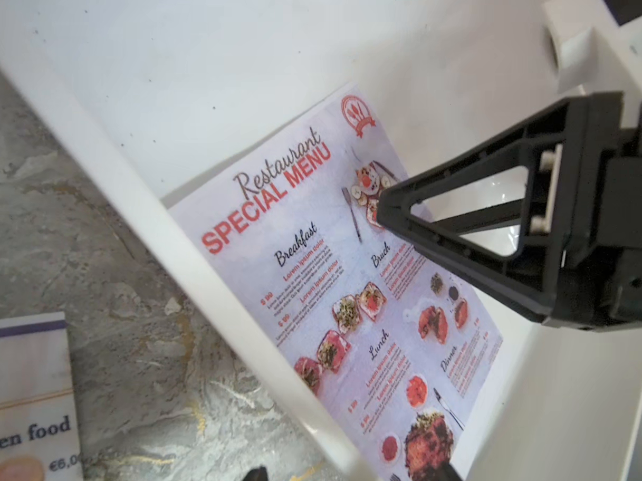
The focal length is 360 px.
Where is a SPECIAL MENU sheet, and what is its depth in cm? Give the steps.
Pixel: (385, 333)
Edge pixels: (260, 146), (470, 411)
Apparent span = sqrt((470 - 260)^2 + (411 - 146)^2) = 338 px
Physical span: about 19.8 cm
Depth = focal length * physical span / apparent span = 360 * 19.8 / 338 = 21.1 cm
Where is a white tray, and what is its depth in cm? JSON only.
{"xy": [164, 56], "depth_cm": 14.3}
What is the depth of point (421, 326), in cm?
21.6
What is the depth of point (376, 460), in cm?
18.9
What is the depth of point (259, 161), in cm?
16.4
